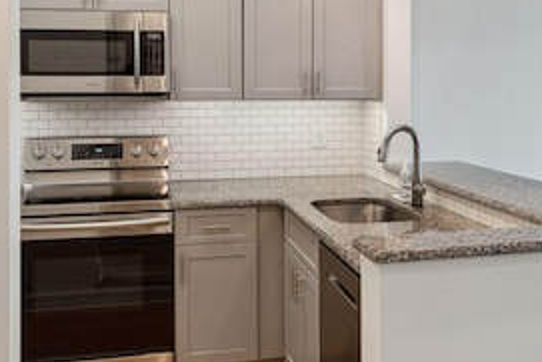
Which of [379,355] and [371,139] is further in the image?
[371,139]

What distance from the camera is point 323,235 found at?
2414 mm

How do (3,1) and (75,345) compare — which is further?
(75,345)

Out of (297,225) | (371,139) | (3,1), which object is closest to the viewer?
(3,1)

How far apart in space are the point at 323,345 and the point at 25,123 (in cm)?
207

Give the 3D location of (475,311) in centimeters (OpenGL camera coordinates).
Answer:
(63, -39, -200)

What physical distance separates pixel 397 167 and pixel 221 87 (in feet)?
3.48

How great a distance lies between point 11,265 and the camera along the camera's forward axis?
1679mm

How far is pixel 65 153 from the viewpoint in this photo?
3444 millimetres

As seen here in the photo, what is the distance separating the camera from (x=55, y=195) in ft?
11.2

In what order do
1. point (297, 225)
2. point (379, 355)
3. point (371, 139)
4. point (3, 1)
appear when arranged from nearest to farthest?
point (3, 1), point (379, 355), point (297, 225), point (371, 139)

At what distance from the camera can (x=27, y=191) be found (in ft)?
11.1

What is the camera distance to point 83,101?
3461 millimetres

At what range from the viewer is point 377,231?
2.53 m

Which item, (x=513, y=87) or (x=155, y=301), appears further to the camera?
(x=513, y=87)

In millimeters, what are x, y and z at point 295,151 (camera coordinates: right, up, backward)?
(150, 197, -3848)

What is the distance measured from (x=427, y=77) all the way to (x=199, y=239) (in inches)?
70.3

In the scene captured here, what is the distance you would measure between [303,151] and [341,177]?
0.93ft

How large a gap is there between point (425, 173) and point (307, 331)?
3.31 feet

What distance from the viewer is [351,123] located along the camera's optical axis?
390 cm

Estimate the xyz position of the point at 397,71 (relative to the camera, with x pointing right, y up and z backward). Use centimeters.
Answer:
(71, 63, -347)

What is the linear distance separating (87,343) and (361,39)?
2.16 meters

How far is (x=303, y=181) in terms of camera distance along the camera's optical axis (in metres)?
3.73
